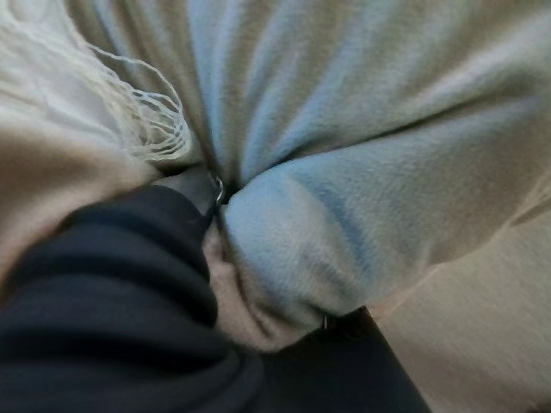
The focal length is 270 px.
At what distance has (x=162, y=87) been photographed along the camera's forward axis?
0.094m

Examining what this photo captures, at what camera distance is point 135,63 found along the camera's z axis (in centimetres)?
9.2

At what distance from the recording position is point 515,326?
292mm

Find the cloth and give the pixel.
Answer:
[361,172]
